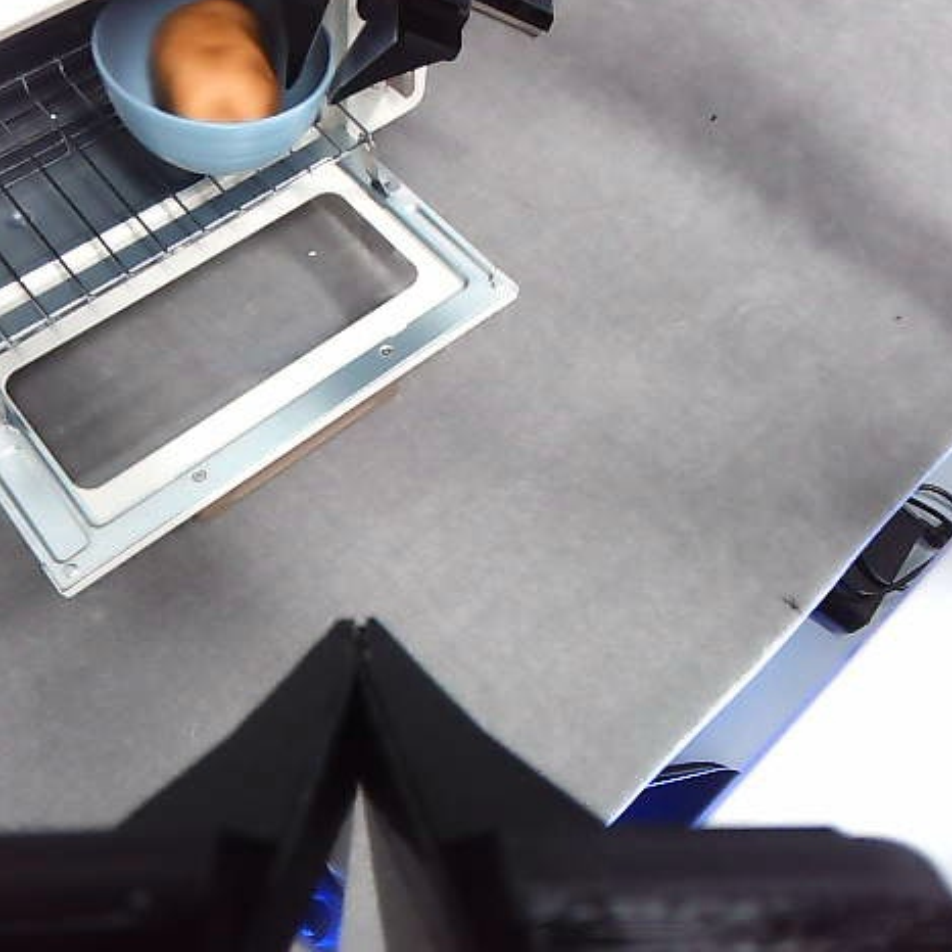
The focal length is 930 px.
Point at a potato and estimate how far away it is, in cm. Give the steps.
Pixel: (217, 60)
Endpoints: (155, 67), (266, 54)
Span in pixels = √((266 - 155)² + (67 - 54)²) = 112 px
Physical span ≈ 5.8 cm
Distance = focal length · physical span / span in pixels = 930 · 5.8 / 112 = 48.2 cm
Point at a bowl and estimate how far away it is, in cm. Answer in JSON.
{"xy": [148, 105], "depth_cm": 46.9}
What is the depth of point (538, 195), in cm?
60.7
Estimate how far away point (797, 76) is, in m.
0.658
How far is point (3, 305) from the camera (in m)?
0.503
